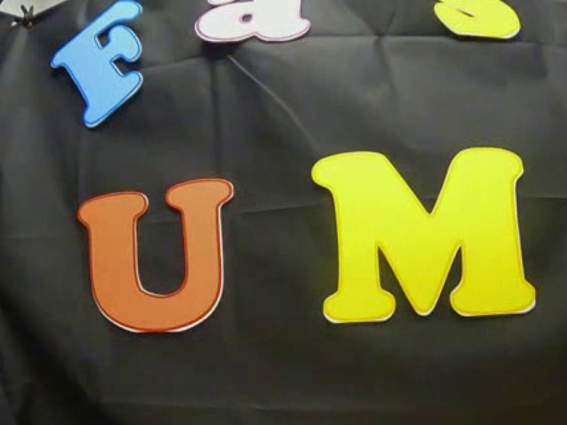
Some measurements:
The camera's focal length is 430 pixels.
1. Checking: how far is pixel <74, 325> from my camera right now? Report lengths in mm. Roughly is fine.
704 mm.
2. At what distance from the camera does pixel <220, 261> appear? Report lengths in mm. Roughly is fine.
About 683 mm from the camera.
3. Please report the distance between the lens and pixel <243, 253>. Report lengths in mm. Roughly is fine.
678 mm, roughly.
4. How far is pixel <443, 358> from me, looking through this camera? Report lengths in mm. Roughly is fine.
About 571 mm.
